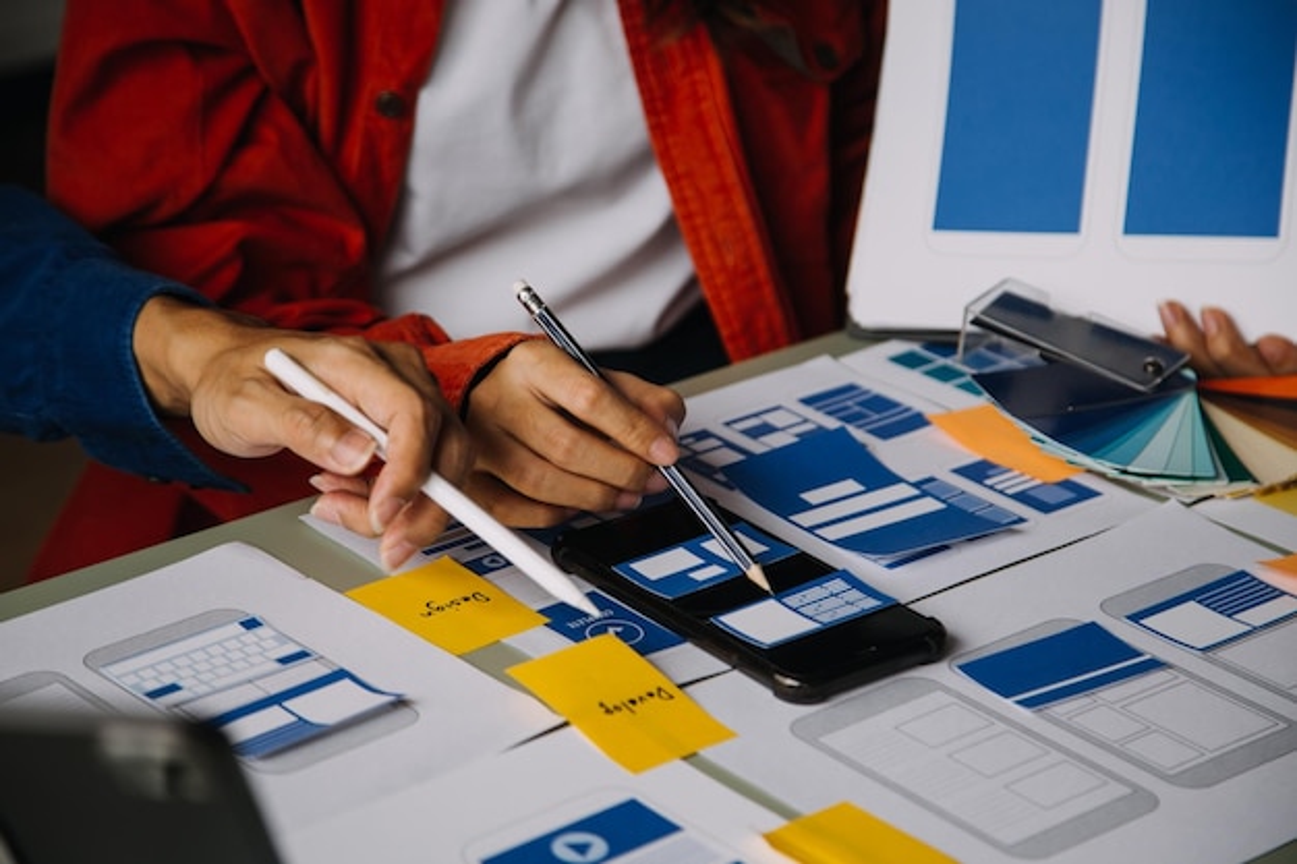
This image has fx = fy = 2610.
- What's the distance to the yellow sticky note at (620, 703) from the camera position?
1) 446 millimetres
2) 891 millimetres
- 2
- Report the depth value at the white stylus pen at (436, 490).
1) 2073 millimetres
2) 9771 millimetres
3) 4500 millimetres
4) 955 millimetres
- 4
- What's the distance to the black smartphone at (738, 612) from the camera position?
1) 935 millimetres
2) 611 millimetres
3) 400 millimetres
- 1
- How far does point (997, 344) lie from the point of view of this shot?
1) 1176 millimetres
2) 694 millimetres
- 1
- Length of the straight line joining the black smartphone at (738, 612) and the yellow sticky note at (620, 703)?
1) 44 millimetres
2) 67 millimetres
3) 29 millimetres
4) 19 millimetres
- 2
